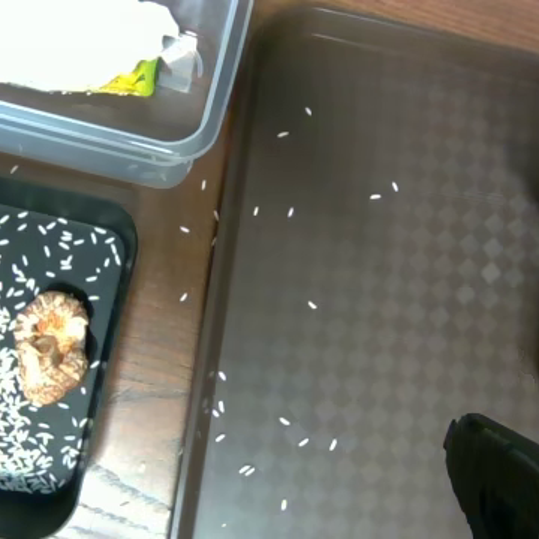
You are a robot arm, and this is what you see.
Is 12 cm more than the distance from the fingertips to the shallow black tray seen at [436, 268]?
Options: No | Yes
No
How much lateral travel brings the tool tip in line with the small brown wrinkled food chunk?
Options: left by 9.7 cm | right by 9.7 cm
left by 9.7 cm
Report the distance the small brown wrinkled food chunk lies ahead of the fingertips along the gripper's heading.
Options: 9.3 cm | 55.1 cm | 30.5 cm | 16.9 cm
16.9 cm
